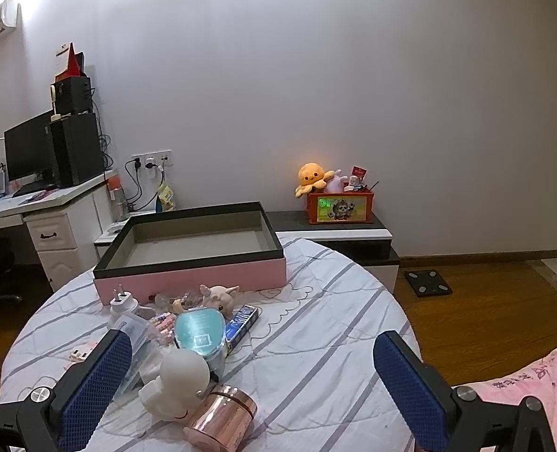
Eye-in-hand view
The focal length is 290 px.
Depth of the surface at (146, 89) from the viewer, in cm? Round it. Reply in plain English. In this image, the depth of the surface at (146, 89) is roughly 133 cm.
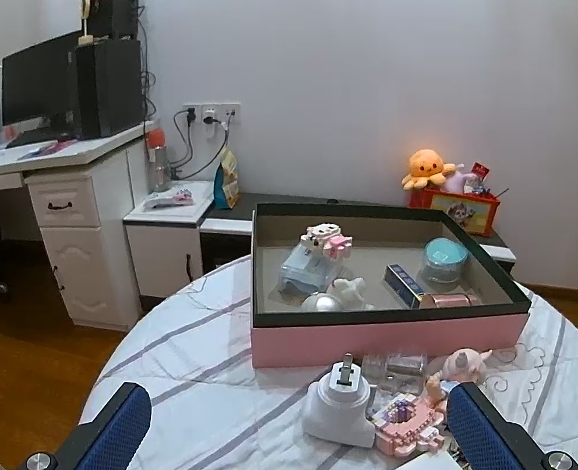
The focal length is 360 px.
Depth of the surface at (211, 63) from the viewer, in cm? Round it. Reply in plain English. In this image, the depth of the surface at (211, 63) is roughly 131 cm.
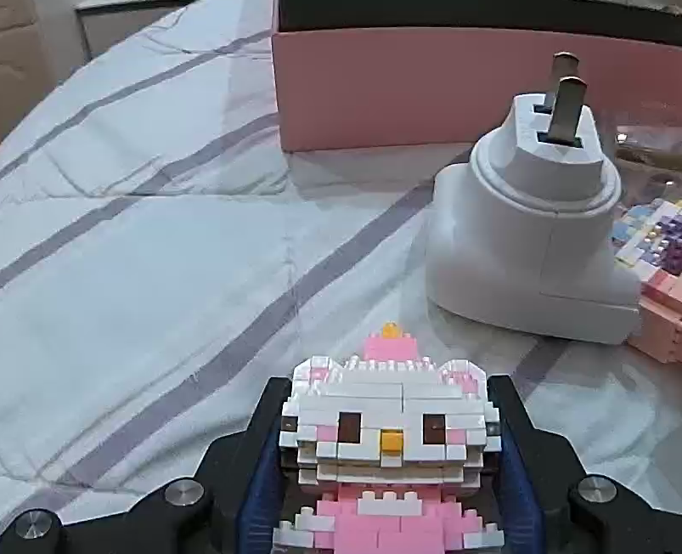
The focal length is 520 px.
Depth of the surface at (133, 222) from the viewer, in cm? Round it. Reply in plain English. In this image, the depth of the surface at (133, 222) is roughly 15 cm.
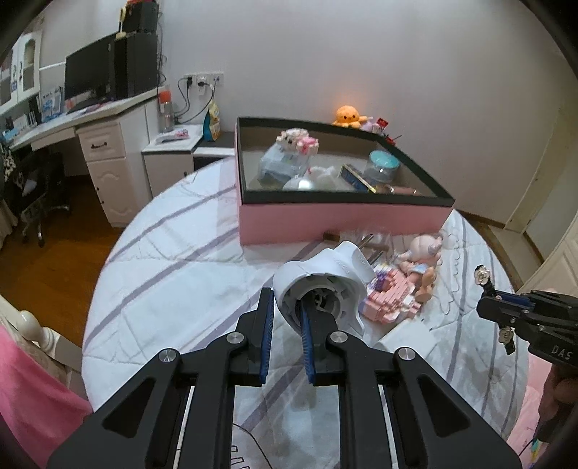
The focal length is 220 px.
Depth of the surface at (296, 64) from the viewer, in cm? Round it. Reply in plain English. In this image, the depth of the surface at (296, 64) is roughly 98 cm.
